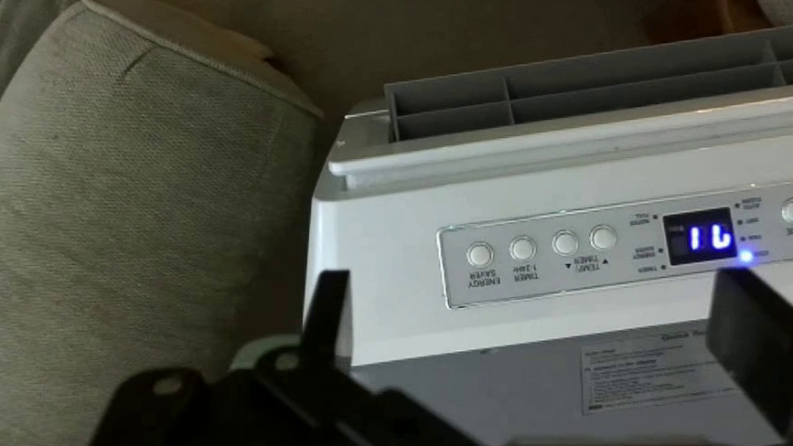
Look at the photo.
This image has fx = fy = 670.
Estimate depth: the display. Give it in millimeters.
394 millimetres
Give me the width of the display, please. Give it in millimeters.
39 millimetres
